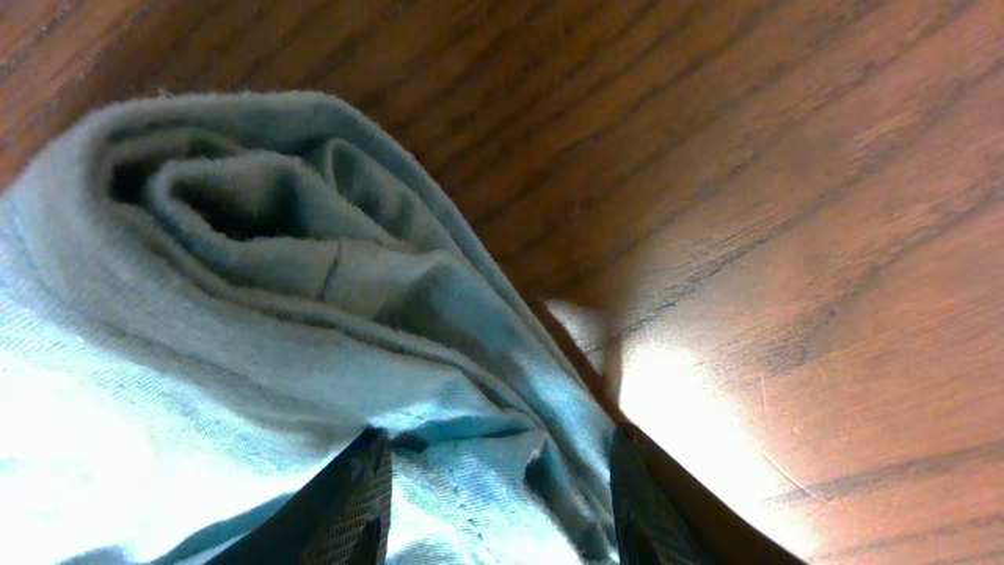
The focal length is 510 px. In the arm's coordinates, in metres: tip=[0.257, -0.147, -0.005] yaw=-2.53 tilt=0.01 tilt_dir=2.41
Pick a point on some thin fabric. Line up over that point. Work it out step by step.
Thin fabric: at (262, 305)
Where the gripper would land: (496, 467)
Gap right in the picture ~ -0.032 m
Gap up in the picture ~ 0.040 m
Picture right, in the arm's axes = (cos(yaw), sin(yaw)) = (cos(-2.53), sin(-2.53)) = (-0.819, -0.574)
Picture up, in the arm's axes = (-sin(yaw), cos(yaw)) = (0.574, -0.819)
Move = gap right * picture right + gap up * picture up = -0.032 * (-0.819, -0.574) + 0.040 * (0.574, -0.819) = (0.049, -0.014) m
Goal = tip + move = (0.257, -0.147) + (0.049, -0.014) = (0.306, -0.161) m
Distance to move = sqrt(0.049**2 + (-0.014)**2) = 0.051 m
Lined up already (within 0.02 m)? 0.051 >= 0.02, so no
